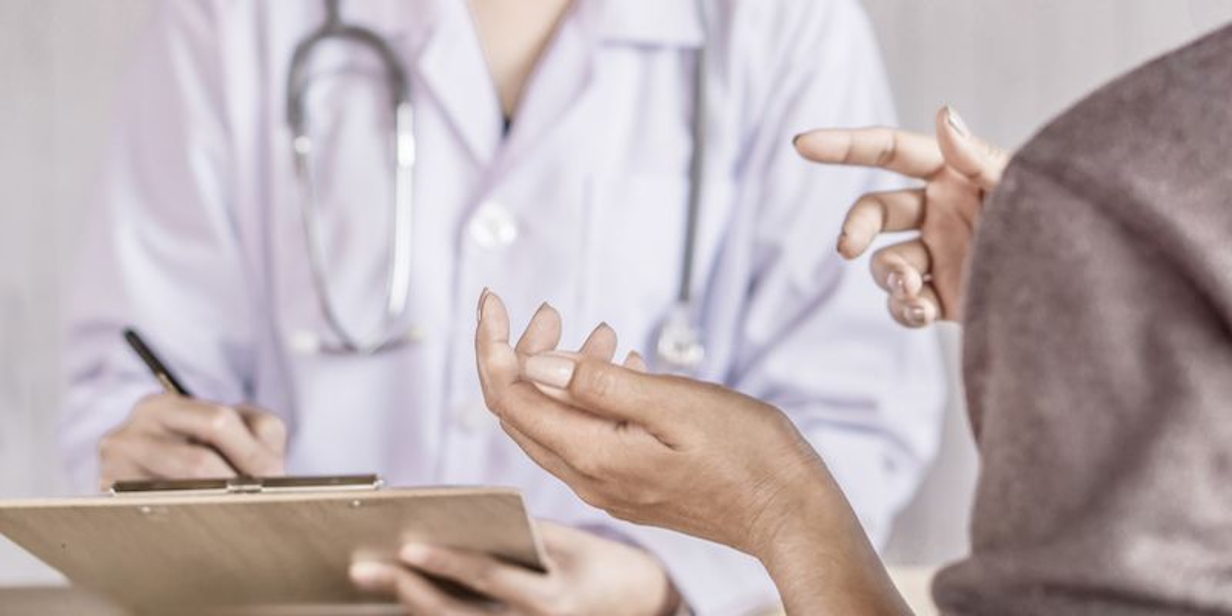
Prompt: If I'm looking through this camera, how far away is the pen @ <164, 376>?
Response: 122.6 cm.

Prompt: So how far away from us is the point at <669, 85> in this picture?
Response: 144.6 cm.

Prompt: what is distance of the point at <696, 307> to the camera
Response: 142.9 cm.

